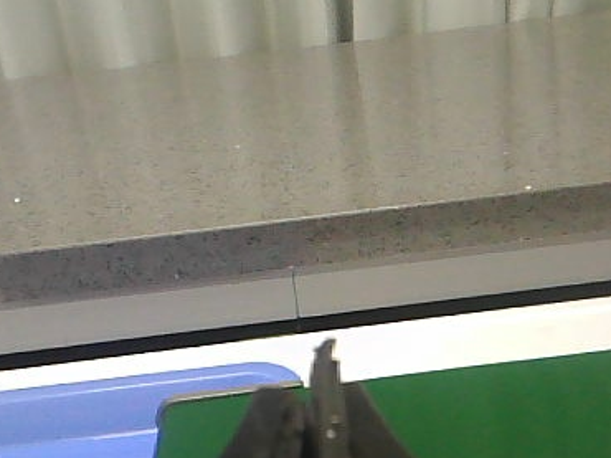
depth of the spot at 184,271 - 22.3 in
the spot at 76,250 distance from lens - 21.8 in
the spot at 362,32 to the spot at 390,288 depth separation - 16.5 in
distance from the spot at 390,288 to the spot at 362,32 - 19.9 in
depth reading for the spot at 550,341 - 22.0 in
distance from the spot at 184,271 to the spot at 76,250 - 2.9 in
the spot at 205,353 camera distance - 22.9 in
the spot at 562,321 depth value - 22.9 in
